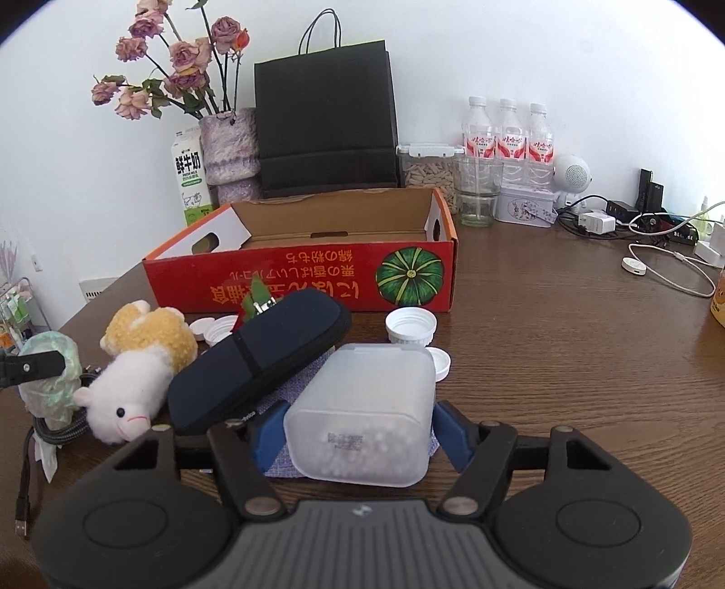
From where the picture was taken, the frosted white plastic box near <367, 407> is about 118 mm away.
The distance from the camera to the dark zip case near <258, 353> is 200 mm.
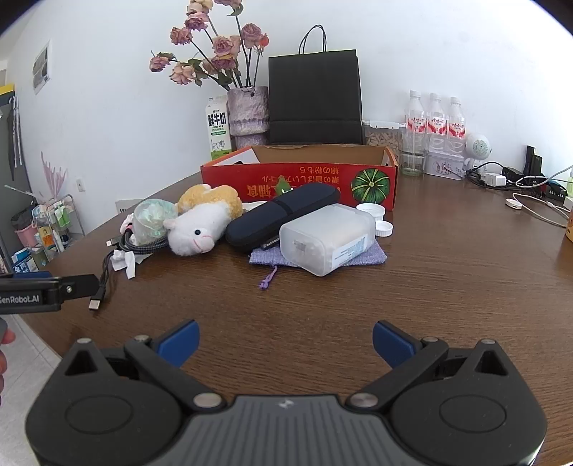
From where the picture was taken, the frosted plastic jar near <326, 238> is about 235 mm away.
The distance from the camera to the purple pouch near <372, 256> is 267 mm.
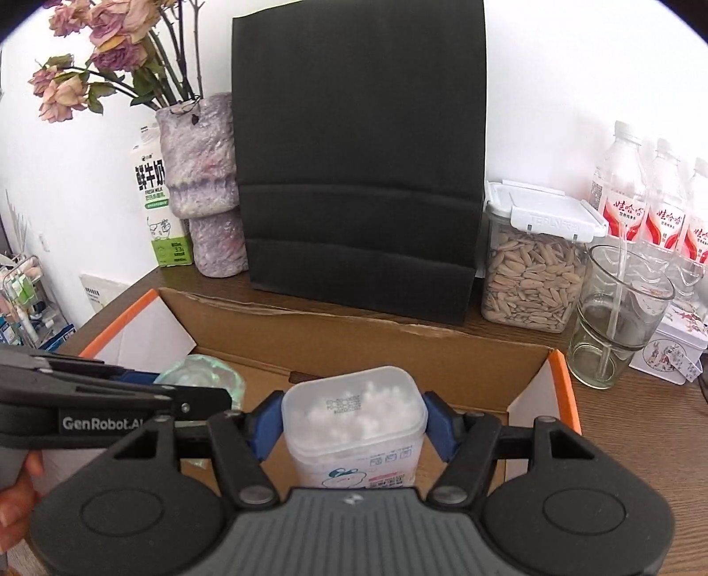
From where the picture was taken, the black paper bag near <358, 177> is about 271 mm away.
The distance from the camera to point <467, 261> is 276 mm.
